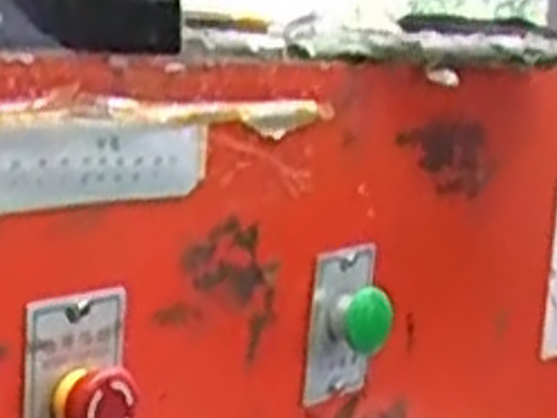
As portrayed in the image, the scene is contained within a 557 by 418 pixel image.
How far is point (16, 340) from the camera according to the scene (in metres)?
0.58

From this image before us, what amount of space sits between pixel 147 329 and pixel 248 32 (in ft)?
0.54

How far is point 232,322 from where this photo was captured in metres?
0.69

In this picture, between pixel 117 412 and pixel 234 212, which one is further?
pixel 234 212

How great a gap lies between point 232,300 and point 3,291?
0.15 m

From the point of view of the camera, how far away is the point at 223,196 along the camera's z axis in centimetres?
66.3

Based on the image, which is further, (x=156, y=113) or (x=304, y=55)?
(x=304, y=55)

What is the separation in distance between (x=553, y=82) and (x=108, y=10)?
353 mm

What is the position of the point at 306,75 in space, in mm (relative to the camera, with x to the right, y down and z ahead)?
(15, -70, 691)

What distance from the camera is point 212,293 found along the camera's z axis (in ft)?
2.20

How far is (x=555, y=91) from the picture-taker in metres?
0.85

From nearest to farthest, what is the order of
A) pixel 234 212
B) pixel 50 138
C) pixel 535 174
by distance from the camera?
pixel 50 138, pixel 234 212, pixel 535 174

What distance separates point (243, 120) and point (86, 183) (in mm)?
103

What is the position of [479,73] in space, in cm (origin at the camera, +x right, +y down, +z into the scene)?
(12.1, -8.2, 79.6)

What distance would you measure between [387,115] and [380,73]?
2.7cm

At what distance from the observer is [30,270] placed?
0.58m

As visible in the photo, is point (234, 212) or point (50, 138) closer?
point (50, 138)

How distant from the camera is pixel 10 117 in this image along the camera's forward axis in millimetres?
553

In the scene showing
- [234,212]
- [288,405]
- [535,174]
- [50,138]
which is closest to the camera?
[50,138]

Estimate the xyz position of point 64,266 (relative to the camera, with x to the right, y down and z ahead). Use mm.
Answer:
(-96, 26, 592)

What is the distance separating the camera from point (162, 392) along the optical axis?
665 millimetres

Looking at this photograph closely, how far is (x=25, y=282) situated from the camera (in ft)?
1.90

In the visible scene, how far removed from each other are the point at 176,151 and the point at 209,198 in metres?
0.04
